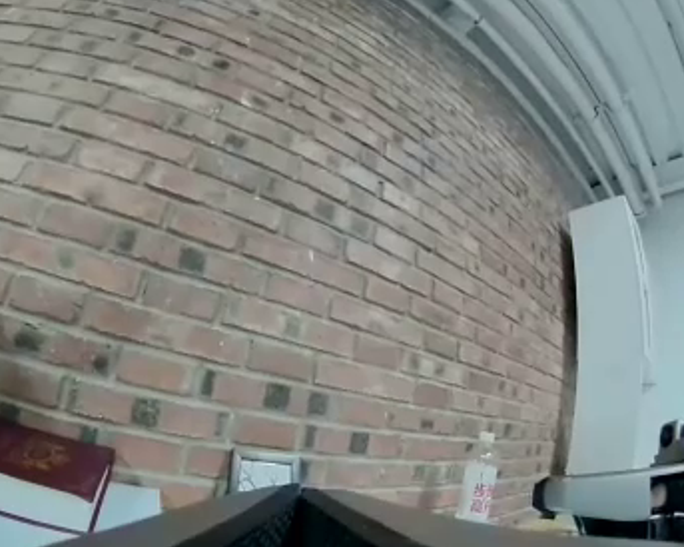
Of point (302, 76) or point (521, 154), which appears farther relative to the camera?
point (521, 154)

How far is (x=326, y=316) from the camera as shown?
1.730ft

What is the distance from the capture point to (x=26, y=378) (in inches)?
10.22

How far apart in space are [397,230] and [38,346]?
0.683 meters

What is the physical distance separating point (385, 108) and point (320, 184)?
35.1cm

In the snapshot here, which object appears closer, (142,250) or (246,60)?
(142,250)

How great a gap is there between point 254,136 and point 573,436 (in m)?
1.345

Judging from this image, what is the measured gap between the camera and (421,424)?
0.586 m

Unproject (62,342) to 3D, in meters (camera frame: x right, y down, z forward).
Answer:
(-0.377, 0.079, 0.301)

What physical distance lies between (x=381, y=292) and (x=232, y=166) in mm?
366

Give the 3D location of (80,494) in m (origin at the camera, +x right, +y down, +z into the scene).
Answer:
(-0.234, 0.191, 0.164)

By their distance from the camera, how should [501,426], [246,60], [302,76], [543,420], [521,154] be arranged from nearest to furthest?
1. [246,60]
2. [302,76]
3. [501,426]
4. [543,420]
5. [521,154]

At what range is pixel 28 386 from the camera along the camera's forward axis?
0.258 metres

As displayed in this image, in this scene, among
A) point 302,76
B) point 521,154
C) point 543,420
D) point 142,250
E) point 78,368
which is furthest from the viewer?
point 521,154

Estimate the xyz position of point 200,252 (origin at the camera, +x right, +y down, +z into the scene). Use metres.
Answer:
(-0.217, -0.038, 0.438)

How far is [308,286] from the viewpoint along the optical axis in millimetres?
522

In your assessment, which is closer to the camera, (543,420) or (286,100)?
(286,100)

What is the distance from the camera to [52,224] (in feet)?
1.078

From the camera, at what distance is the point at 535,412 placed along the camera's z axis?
86.3 centimetres

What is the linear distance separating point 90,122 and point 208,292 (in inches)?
14.10

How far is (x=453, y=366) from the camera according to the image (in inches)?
26.61

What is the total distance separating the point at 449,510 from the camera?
0.579m

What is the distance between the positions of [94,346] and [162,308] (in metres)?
0.111
